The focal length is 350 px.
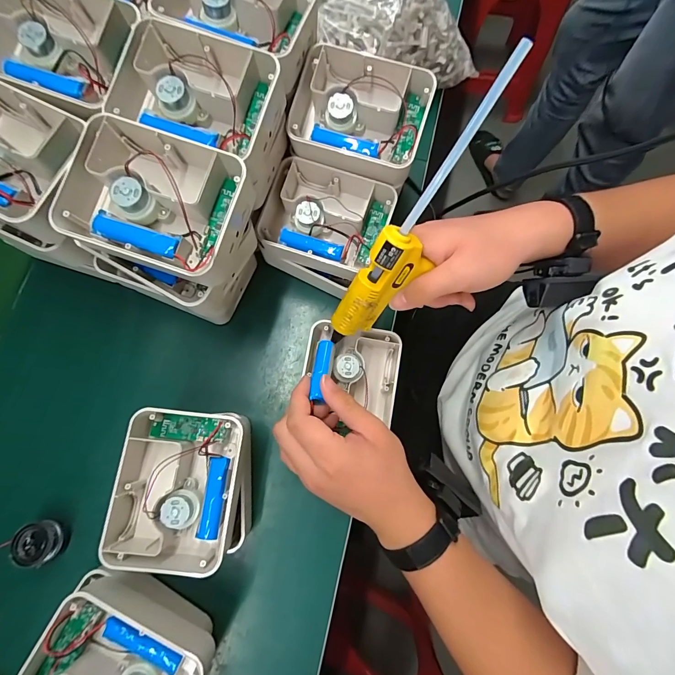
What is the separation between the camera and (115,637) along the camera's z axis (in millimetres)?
284

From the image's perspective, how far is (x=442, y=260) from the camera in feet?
1.013

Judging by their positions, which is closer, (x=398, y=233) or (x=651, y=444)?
(x=651, y=444)

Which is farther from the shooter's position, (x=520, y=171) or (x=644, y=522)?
(x=520, y=171)

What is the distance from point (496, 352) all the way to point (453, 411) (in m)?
0.088

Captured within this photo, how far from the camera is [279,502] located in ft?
1.246

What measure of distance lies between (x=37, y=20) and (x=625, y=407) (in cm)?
54.7

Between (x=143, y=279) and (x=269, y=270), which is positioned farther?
(x=269, y=270)

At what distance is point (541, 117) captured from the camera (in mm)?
966

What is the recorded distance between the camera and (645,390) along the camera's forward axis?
0.227m

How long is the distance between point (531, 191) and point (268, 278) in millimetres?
1200

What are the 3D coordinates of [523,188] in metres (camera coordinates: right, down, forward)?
(0.658, -0.527, 1.254)

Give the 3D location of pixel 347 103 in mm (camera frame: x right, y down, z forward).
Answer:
(9, -224, 339)

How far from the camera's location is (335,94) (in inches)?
13.30

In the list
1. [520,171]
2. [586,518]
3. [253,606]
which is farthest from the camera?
[520,171]

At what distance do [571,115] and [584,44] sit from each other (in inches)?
8.07

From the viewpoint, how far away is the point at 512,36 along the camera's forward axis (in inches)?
56.69

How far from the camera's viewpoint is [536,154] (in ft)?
3.608

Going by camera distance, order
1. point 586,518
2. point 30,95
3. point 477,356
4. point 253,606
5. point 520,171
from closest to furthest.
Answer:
point 586,518, point 30,95, point 253,606, point 477,356, point 520,171

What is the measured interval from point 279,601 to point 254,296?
1.093ft

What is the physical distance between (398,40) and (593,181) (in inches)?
28.81

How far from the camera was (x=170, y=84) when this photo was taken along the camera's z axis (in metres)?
0.290

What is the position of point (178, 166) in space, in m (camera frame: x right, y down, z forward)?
(-0.133, -0.143, 0.296)
